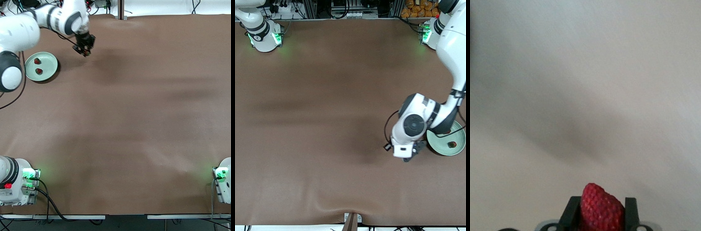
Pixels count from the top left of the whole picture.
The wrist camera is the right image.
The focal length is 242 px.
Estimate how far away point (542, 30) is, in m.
0.200
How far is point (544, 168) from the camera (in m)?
0.225
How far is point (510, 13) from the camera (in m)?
0.199
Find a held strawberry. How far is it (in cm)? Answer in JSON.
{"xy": [601, 212], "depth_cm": 13.5}
